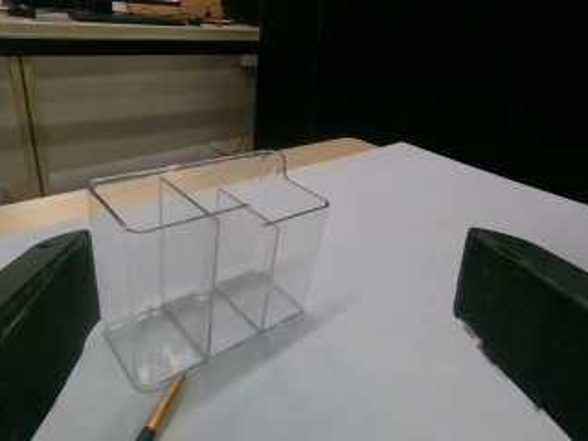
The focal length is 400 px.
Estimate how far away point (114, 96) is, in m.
1.497
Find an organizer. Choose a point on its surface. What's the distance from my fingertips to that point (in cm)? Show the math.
Where the fingertips would meet: pixel (271, 247), depth ≈ 11.4 cm
Organizer: pixel (208, 225), depth ≈ 18.3 cm
Ahead = object depth - fingertip depth = 18.3 - 11.4 = 6.9 cm
Right of the fingertips ≈ -2.3 cm
Down from the fingertips ≈ -0.5 cm
Total distance = sqrt(ahead^2 + right^2 + down^2) = sqrt(6.9^2 + (-2.3)^2 + (-0.5)^2) = 7.3 cm
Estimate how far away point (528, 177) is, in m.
1.097
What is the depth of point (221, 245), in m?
0.195
